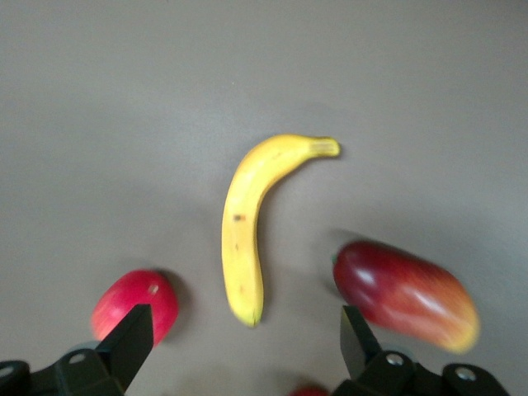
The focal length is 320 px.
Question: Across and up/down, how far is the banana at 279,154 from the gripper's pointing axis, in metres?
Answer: 0.021 m right, 0.093 m up

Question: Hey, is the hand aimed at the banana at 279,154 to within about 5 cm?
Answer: No

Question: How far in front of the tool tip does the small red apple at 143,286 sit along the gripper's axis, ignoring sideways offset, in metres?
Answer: 0.135 m

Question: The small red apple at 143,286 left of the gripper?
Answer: Yes

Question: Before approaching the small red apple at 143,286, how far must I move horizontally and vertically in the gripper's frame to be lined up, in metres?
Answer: 0.106 m left, 0.031 m down

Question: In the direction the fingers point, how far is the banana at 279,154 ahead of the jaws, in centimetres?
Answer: 13.1 cm

